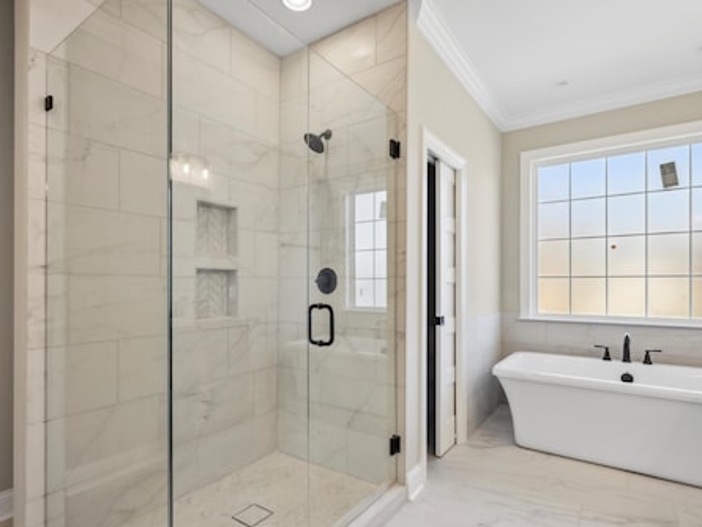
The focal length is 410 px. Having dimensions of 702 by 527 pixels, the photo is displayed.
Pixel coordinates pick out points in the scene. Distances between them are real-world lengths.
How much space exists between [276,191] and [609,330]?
2.98 m

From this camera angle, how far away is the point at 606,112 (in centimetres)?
351

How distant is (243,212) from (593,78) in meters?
2.84

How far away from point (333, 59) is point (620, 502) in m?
3.07

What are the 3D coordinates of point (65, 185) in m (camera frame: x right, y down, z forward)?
(-1.16, -0.31, 1.71)

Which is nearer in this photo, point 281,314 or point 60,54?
point 60,54

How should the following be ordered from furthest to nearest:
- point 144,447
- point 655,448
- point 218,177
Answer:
point 655,448
point 218,177
point 144,447

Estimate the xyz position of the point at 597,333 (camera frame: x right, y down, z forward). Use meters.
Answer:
(2.11, 0.61, 3.45)

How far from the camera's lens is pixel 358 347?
2247 millimetres

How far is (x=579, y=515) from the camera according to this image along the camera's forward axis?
2036mm

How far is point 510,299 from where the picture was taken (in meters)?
3.85

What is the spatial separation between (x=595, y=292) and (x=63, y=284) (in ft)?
12.6

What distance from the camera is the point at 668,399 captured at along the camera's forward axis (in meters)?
2.36

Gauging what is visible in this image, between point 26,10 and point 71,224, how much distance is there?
84 centimetres

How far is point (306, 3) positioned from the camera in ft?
7.93

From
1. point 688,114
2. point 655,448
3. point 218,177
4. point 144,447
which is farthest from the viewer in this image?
point 688,114

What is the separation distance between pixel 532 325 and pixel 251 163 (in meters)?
2.89

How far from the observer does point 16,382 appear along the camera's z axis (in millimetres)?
1627

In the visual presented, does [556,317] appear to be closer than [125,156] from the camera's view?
No

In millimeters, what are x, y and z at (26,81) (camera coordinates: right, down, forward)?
(-1265, -705, 1665)

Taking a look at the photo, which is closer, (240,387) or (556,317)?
(240,387)

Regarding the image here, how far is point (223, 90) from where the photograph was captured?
2.25 metres

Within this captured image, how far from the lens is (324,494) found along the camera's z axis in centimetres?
200
